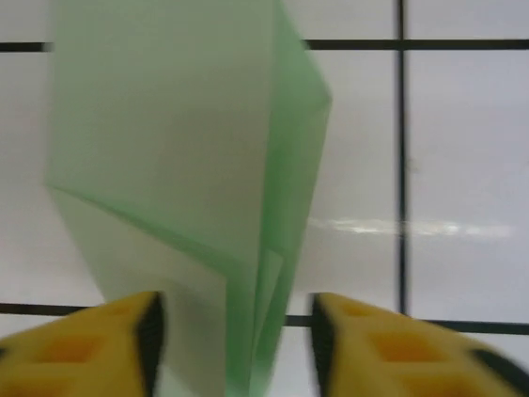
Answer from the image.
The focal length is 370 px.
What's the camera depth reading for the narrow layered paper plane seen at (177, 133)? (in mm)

137

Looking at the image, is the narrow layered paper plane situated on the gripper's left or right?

left

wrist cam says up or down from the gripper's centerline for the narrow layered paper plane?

up

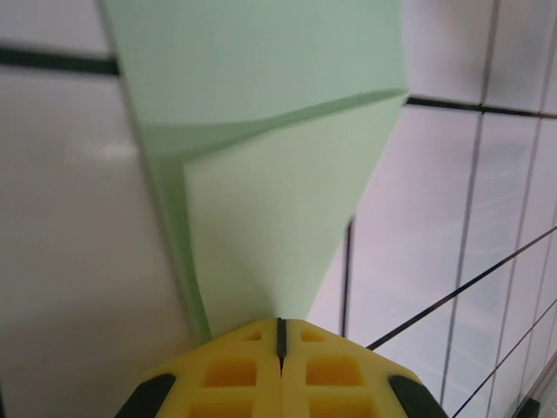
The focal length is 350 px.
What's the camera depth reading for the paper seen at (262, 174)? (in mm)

91

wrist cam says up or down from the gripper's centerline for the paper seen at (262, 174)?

up

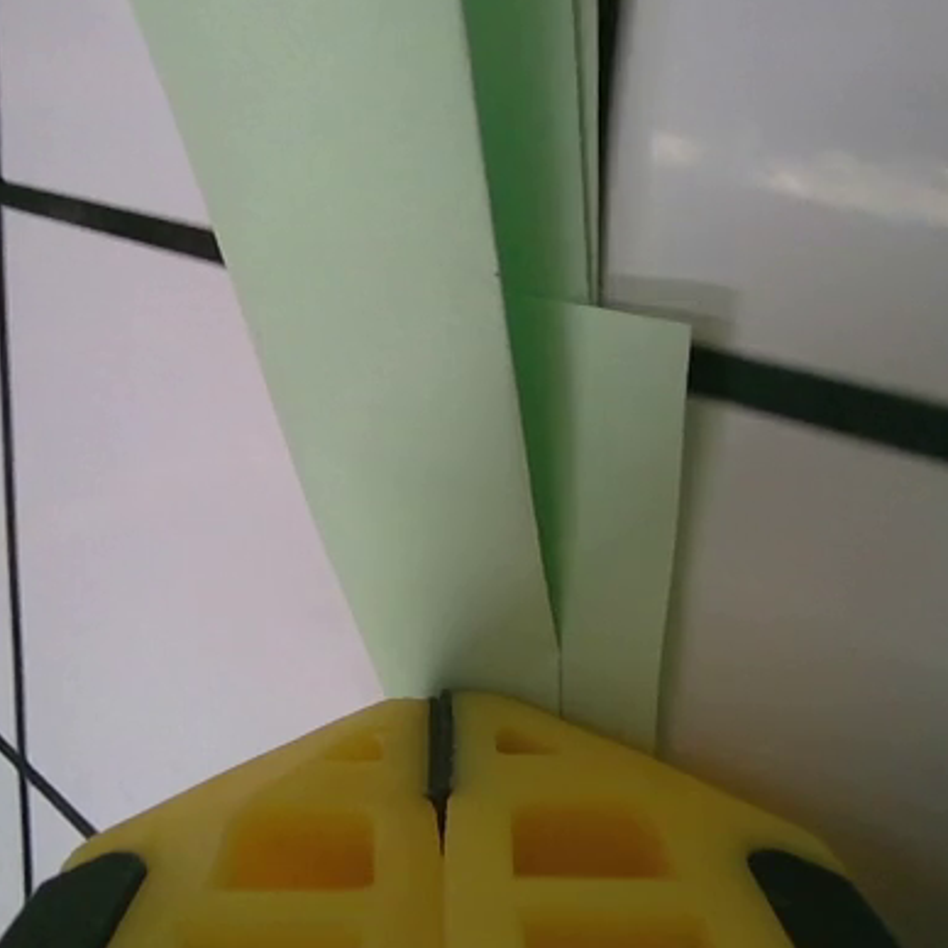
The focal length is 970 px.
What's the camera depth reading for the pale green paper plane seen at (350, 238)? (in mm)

87

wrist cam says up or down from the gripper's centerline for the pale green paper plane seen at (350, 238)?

up

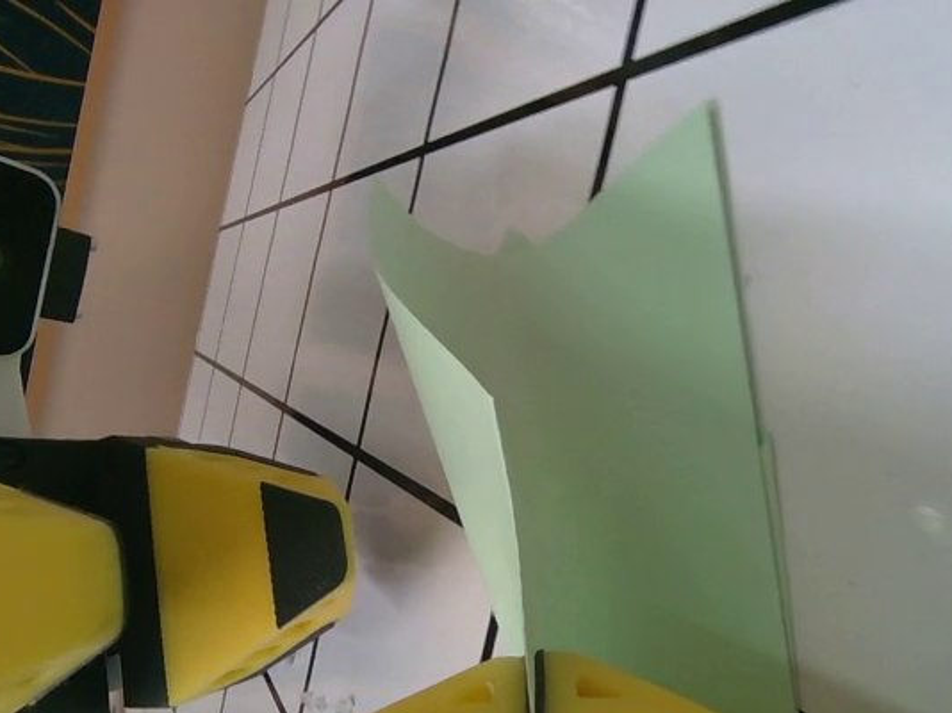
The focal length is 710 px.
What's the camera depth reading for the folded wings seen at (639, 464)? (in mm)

119

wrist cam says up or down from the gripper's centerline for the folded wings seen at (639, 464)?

up

